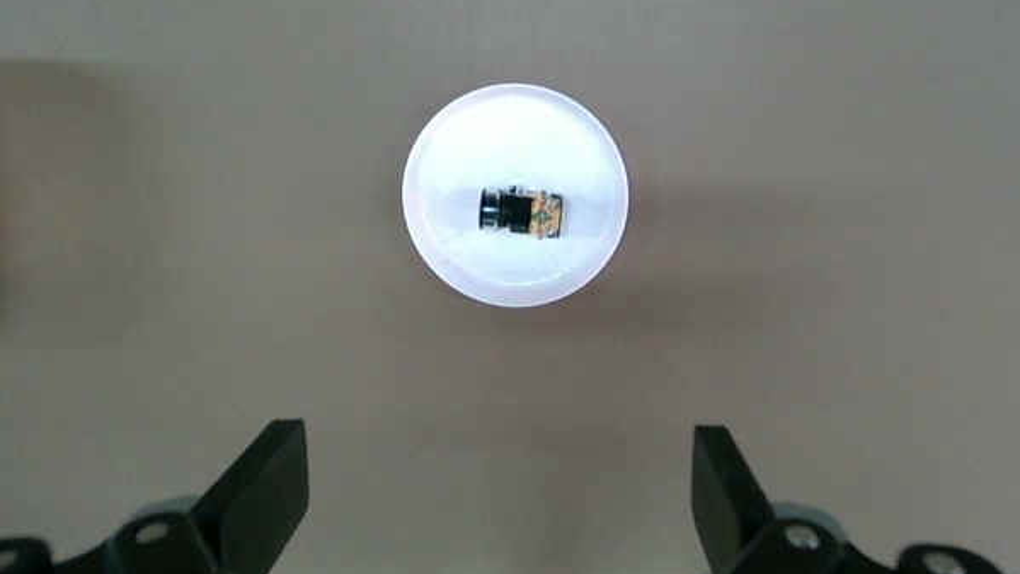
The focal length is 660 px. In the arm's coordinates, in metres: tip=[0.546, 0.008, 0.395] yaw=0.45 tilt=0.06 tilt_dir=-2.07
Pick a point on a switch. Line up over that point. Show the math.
Switch: pixel (520, 208)
Spot straight below the gripper: (555, 206)
Gap right in the image ≈ -0.027 m
Gap up in the image ≈ -0.001 m
Image right, in the arm's axes = (cos(yaw), sin(yaw)) = (cos(0.45), sin(0.45)) = (0.900, 0.435)
Image up, in the arm's axes = (-sin(yaw), cos(yaw)) = (-0.435, 0.900)
Move = gap right · image right + gap up · image up = -0.027 · (0.900, 0.435) + (-0.001) · (-0.435, 0.900) = (-0.024, -0.013) m
Goal = tip + move = (0.546, 0.008) + (-0.024, -0.013) = (0.522, -0.005) m
Length of the move = √((-0.024)² + (-0.013)²) = 0.027 m
Lined up already (within 0.02 m)? 0.027 ≥ 0.02, so no
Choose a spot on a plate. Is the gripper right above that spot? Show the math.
Plate: pixel (513, 275)
Spot straight below the gripper: (555, 206)
Gap right in the image ≈ -0.036 m
Gap up in the image ≈ -0.064 m
Image right, in the arm's axes = (cos(yaw), sin(yaw)) = (cos(0.45), sin(0.45)) = (0.900, 0.435)
Image up, in the arm's axes = (-sin(yaw), cos(yaw)) = (-0.435, 0.900)
Move = gap right · image right + gap up · image up = -0.036 · (0.900, 0.435) + (-0.064) · (-0.435, 0.900) = (-0.005, -0.073) m
Goal = tip + move = (0.546, 0.008) + (-0.005, -0.073) = (0.541, -0.065) m
Length of the move = √((-0.005)² + (-0.073)²) = 0.073 m
Lined up (within 0.02 m)? 0.073 ≥ 0.02, so no
